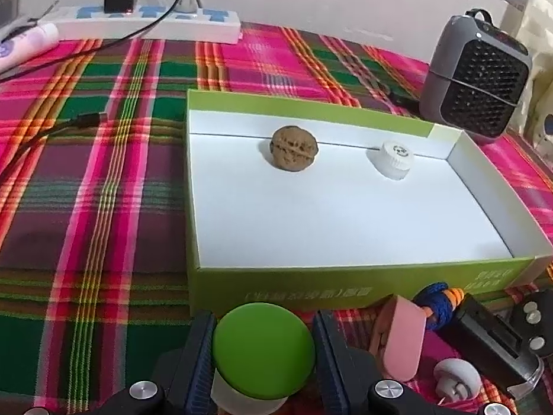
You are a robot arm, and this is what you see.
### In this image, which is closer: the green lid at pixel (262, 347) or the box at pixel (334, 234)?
the green lid

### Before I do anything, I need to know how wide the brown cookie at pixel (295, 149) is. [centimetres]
3.1 centimetres

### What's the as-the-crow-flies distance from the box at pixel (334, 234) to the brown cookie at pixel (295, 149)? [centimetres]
6.0 centimetres

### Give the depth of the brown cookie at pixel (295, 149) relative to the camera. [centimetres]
22.6 centimetres

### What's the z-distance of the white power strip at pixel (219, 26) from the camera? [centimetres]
38.3 centimetres

